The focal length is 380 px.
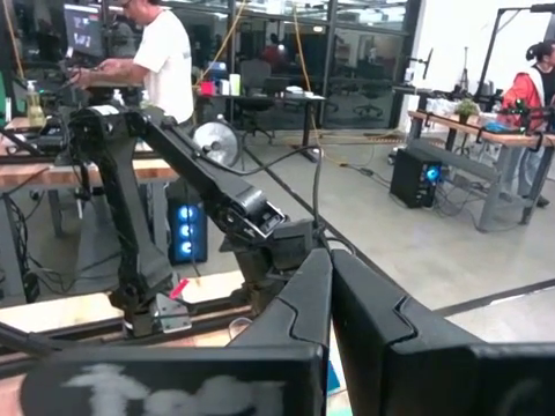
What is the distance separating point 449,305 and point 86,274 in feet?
6.740

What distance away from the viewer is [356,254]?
275.9 centimetres

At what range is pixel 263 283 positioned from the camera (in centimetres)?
53.7

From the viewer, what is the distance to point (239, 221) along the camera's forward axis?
1.663ft

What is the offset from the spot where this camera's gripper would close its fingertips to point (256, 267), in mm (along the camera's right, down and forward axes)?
(-47, 66, 423)

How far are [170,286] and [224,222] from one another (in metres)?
0.334

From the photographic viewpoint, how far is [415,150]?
3657 millimetres

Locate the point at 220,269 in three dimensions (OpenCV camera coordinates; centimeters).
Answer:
(-36.3, 39.6, 245.2)

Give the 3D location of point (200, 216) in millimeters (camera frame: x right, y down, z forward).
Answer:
(-460, 51, 2307)

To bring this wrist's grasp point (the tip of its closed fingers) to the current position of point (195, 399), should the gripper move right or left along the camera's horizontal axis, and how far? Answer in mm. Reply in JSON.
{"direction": "left", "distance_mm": 25}

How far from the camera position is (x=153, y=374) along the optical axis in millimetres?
35

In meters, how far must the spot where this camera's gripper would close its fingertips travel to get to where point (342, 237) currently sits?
2.939

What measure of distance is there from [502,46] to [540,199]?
1776 millimetres

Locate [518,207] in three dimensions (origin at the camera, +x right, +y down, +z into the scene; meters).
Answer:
(2.270, -0.006, 3.380)

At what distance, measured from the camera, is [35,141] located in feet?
4.322

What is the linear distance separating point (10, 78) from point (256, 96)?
2374mm

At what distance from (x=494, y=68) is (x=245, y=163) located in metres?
3.111

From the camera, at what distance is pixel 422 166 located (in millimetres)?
3446

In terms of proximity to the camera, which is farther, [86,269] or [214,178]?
[86,269]

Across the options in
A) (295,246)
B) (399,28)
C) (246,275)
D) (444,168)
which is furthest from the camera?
(399,28)

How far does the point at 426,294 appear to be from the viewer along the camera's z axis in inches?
92.24

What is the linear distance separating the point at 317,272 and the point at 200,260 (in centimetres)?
241.3

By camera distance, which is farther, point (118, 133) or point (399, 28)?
point (399, 28)

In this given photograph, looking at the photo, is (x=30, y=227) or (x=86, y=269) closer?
(x=86, y=269)

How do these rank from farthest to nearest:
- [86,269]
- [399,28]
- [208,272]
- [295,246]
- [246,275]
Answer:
[399,28], [208,272], [86,269], [246,275], [295,246]

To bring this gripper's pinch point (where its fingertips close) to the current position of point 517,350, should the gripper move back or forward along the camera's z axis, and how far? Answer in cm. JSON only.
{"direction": "back", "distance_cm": 7.5}

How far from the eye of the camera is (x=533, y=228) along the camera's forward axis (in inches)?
131.96
